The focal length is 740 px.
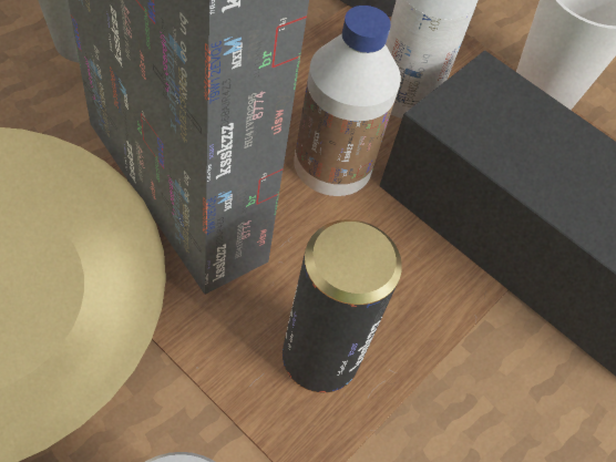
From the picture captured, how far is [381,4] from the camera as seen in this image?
2.276 ft

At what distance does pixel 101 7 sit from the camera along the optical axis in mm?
438

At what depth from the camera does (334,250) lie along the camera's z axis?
396 mm

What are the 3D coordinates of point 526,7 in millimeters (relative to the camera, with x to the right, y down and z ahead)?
(220, -224, 749)

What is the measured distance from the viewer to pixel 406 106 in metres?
0.627

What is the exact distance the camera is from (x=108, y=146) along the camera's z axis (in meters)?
0.575

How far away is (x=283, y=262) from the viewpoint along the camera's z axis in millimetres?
545

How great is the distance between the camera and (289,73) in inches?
15.04

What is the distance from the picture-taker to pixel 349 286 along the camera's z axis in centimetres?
38.5

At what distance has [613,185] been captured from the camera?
51.1cm

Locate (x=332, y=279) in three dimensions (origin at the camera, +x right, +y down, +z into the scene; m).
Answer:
(0.013, 0.025, 0.386)

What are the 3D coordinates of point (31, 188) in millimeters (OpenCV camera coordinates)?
(-201, -31, 543)
